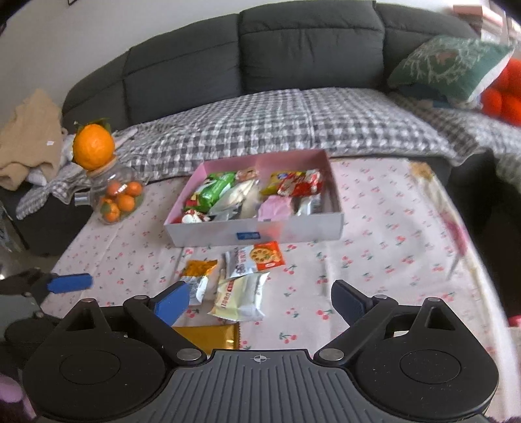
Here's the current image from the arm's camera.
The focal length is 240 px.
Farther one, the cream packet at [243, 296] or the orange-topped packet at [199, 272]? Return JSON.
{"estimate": "orange-topped packet"}
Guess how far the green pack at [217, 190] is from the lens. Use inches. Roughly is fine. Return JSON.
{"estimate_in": 15}
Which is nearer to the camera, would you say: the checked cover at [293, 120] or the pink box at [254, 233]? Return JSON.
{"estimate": "pink box"}
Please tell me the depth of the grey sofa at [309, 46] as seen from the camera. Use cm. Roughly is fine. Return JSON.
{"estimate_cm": 71}
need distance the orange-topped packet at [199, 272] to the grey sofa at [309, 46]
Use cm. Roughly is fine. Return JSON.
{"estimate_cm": 87}
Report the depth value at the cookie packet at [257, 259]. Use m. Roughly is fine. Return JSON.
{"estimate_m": 0.30}
